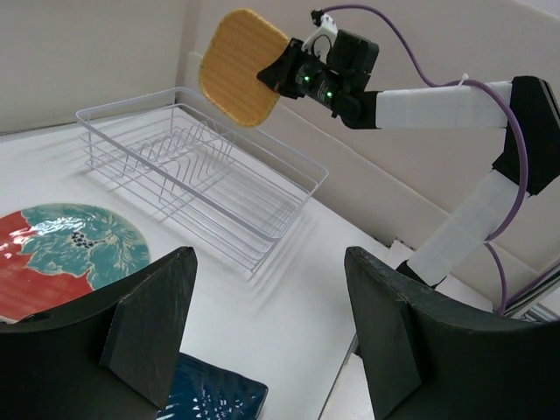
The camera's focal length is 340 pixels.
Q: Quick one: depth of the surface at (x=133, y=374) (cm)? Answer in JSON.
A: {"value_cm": 8.7}
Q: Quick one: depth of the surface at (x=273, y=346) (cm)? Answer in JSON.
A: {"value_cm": 51.0}
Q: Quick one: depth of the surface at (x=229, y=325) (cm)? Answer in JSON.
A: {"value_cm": 50.7}
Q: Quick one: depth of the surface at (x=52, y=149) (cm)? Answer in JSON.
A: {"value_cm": 63.9}
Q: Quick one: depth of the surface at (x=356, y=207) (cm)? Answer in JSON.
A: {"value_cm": 88.6}
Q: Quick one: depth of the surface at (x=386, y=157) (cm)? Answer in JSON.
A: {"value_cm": 80.3}
